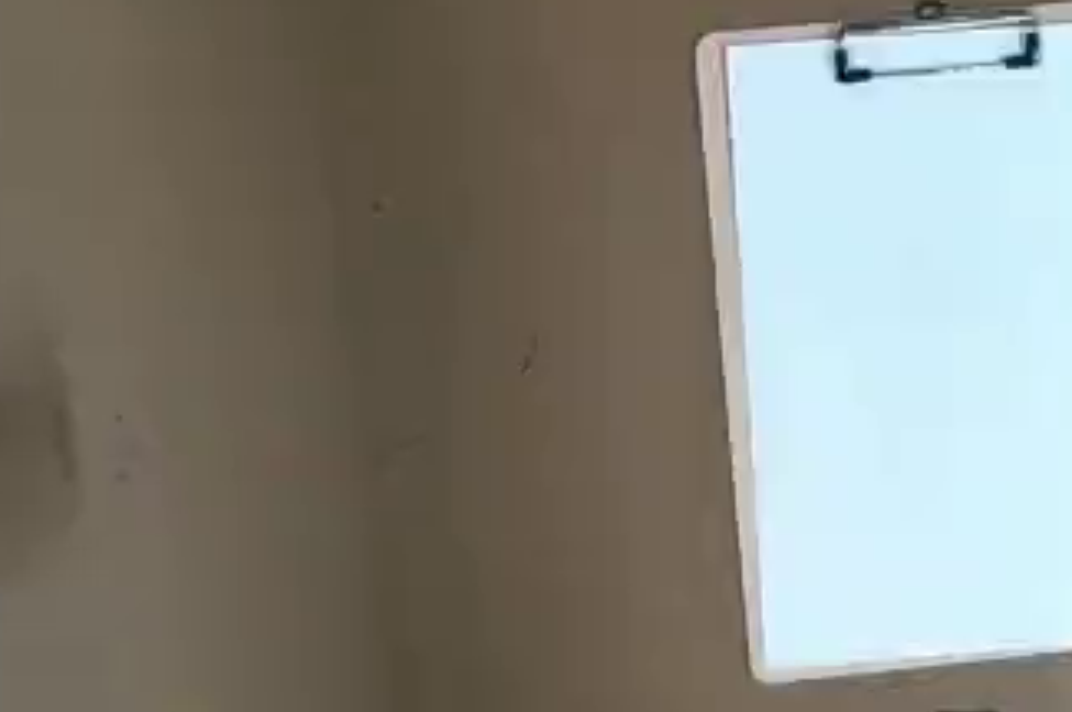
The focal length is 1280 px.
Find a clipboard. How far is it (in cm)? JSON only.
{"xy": [948, 235], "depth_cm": 59.8}
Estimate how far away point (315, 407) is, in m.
0.60
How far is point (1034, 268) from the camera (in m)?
0.60
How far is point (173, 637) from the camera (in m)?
0.60
